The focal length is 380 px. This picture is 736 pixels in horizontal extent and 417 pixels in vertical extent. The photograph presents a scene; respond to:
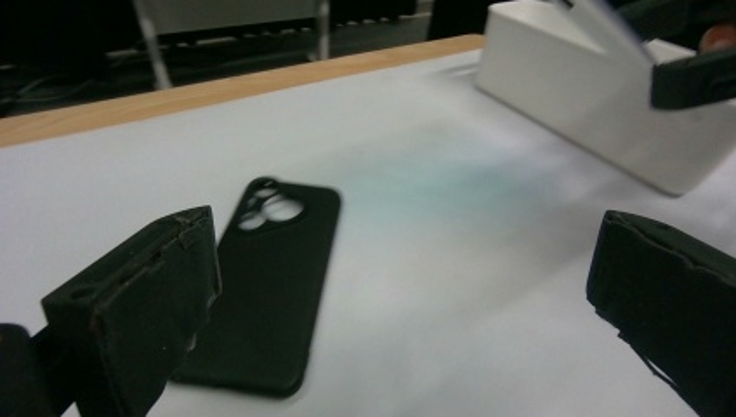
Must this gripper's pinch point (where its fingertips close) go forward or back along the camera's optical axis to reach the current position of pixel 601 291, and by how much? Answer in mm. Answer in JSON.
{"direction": "back", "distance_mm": 26}

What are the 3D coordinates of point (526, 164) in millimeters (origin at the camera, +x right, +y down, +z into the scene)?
(157, -45, 374)

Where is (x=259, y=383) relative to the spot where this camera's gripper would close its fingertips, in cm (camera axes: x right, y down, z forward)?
(-6.5, 8.1, 7.7)

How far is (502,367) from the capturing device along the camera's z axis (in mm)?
218

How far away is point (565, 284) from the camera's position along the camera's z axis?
26.8 centimetres

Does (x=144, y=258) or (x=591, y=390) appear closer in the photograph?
(x=144, y=258)

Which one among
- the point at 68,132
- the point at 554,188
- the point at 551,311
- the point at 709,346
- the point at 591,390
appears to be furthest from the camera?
the point at 68,132

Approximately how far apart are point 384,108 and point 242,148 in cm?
16.8

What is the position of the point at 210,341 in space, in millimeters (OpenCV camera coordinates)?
(-85, 72, 203)

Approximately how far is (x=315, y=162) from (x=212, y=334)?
18.2 centimetres

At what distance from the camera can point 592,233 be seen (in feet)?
1.01

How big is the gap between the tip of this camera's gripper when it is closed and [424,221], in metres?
0.19

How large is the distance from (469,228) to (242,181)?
0.19 metres

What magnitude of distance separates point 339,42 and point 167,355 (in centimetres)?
237.8

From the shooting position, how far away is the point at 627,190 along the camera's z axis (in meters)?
0.36

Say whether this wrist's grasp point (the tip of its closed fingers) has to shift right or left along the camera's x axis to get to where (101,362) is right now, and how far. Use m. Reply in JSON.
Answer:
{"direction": "left", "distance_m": 0.049}

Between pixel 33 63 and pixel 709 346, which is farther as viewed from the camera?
pixel 33 63

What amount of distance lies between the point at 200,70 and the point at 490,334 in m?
1.95

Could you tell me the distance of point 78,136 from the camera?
0.34 metres

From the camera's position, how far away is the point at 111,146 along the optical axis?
33.5cm

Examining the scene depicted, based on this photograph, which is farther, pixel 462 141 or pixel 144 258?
pixel 462 141

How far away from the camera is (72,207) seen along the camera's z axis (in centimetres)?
27.9

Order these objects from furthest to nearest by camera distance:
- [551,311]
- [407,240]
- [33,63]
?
1. [33,63]
2. [407,240]
3. [551,311]

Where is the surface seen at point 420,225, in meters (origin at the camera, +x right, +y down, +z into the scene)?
(0.042, 0.012, 0.299)

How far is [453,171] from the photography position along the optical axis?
1.160 ft

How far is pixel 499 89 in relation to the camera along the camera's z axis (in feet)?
1.49

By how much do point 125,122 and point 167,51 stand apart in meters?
1.84
